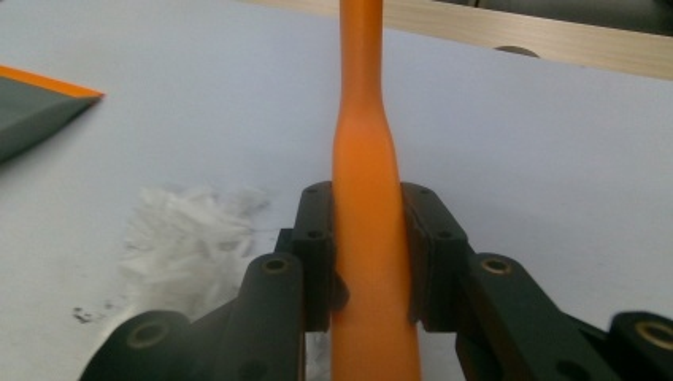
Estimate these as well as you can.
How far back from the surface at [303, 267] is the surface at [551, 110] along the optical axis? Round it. 17 cm
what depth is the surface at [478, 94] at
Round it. 26 cm
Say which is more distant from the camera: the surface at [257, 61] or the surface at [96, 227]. the surface at [257, 61]
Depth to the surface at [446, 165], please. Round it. 22 cm
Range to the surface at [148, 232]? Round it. 21 cm
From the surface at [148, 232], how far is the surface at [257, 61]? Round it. 17 cm
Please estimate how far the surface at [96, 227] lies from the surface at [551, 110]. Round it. 31 cm
